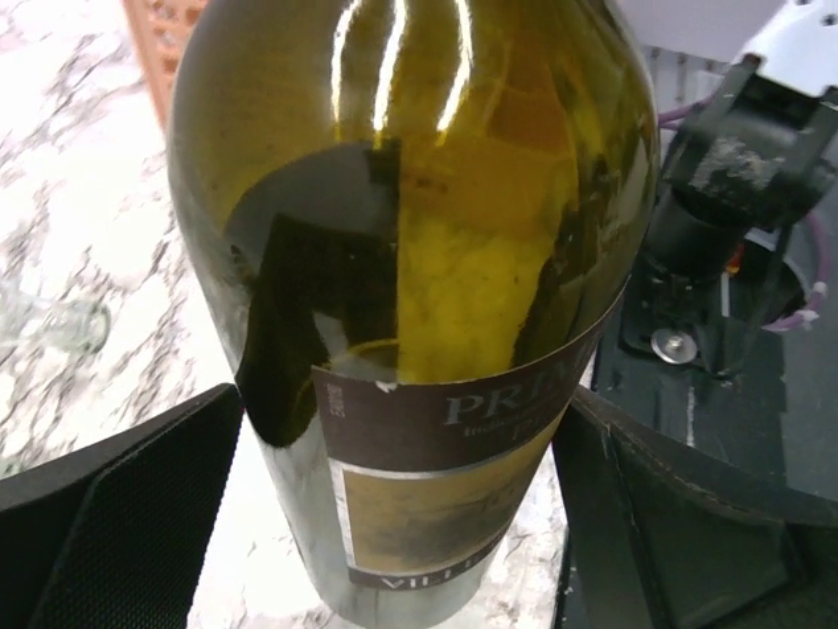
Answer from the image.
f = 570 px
(1) Give the depth of the bottle at x=413, y=151 relative to the camera. Answer in centimetres. Number only.
Solution: 6.9
(2) Left of the end effector or right of it, where's the orange perforated tray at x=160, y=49?
Solution: left
(3) What's the lateral misalignment of the bottle at x=413, y=151 relative to the jaws, in centimetres? Number only. Count left as positive.
Solution: -0.6
(4) Report the distance the orange perforated tray lies ahead of the fingertips along the gripper's heading. Answer in centimetres. Number only.
Solution: 32.9
